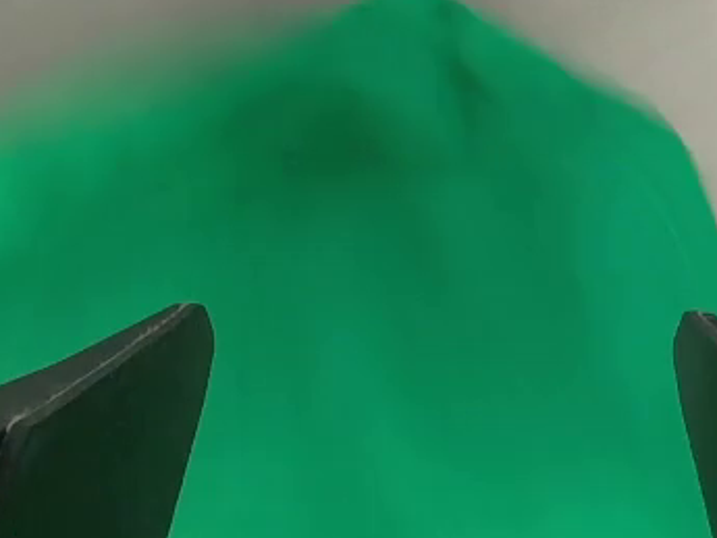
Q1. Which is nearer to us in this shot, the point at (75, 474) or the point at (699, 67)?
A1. point at (75, 474)

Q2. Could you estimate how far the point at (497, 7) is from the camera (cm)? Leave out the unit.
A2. 33.4

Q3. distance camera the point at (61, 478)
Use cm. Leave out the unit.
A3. 10.1

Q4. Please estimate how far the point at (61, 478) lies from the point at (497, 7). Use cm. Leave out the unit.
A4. 28.4

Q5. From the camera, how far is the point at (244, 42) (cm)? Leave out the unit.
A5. 35.8

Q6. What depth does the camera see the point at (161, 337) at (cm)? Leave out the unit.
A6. 13.2

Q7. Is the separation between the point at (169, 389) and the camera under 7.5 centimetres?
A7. no

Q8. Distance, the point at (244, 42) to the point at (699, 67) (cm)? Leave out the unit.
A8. 19.5

